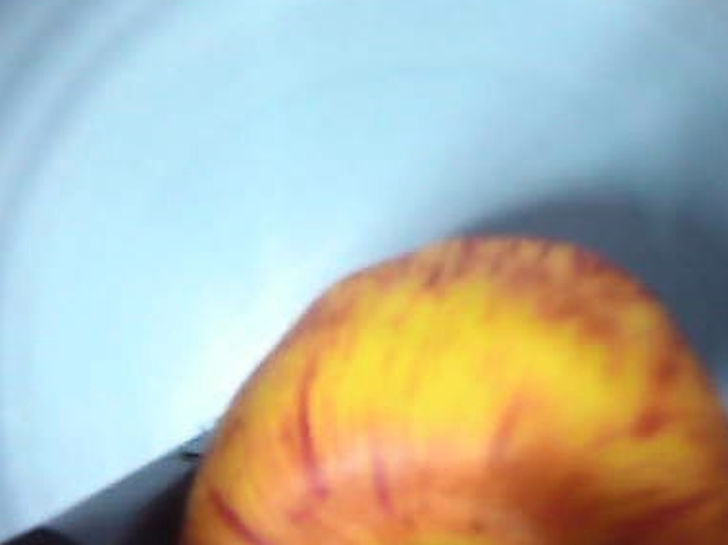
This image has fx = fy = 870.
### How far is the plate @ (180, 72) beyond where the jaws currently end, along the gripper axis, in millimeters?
28 mm.

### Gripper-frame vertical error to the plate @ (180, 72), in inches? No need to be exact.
Up: 2 in.

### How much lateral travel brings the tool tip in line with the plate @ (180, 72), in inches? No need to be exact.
Left: 2 in.

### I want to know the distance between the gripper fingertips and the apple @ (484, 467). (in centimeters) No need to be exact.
6 cm.

